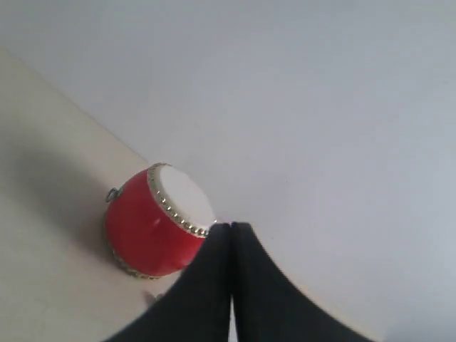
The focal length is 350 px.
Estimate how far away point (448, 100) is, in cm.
70.1
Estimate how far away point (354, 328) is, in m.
0.991
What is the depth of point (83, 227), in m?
0.434
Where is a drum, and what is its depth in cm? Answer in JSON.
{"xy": [160, 217], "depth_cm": 41.1}
